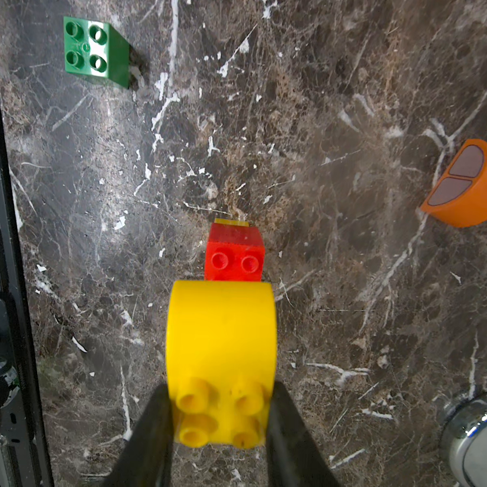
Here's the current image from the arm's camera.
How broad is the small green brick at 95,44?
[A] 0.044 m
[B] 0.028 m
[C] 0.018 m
A
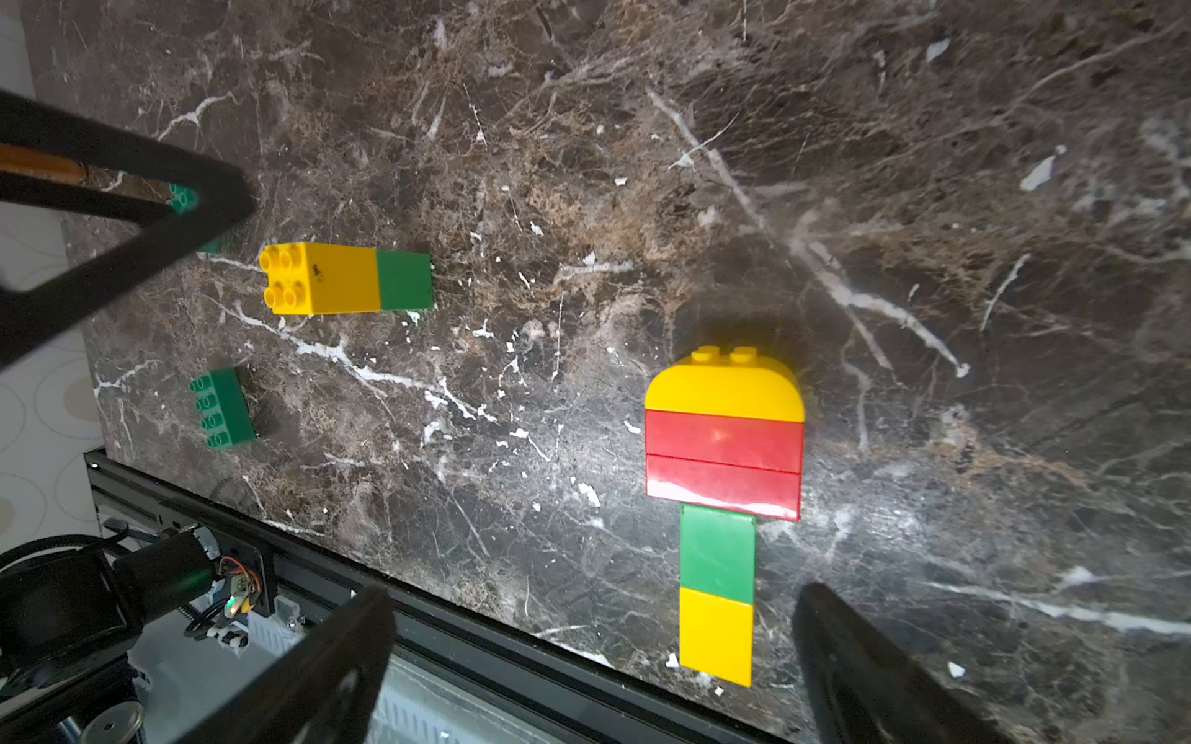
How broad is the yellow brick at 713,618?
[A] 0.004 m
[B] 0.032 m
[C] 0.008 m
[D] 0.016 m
B
